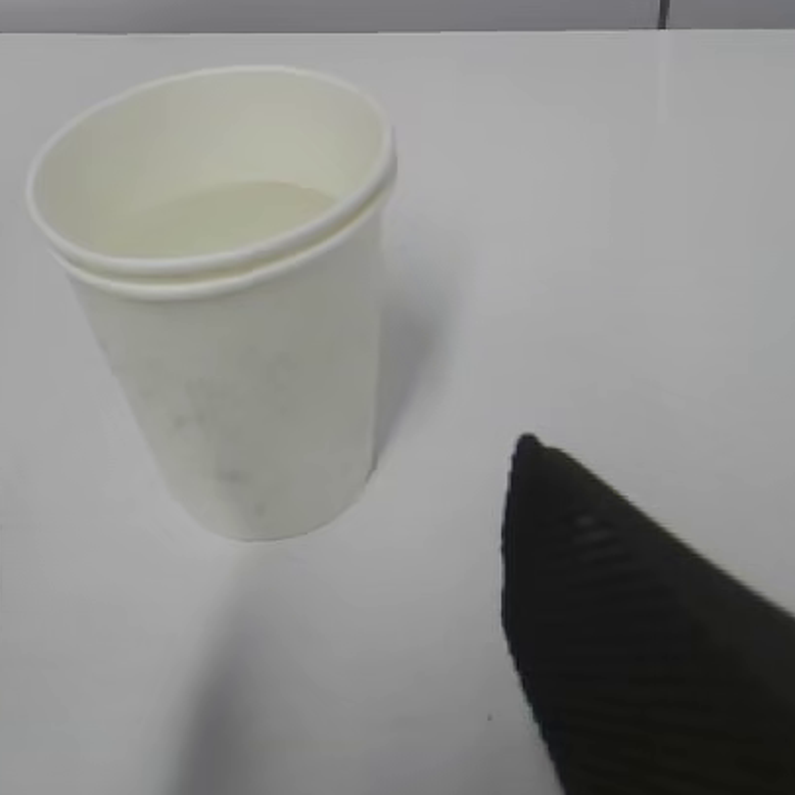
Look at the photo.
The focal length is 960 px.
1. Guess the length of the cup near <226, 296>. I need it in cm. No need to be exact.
Looks like 10 centimeters.
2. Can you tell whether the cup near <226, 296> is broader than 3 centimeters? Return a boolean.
true
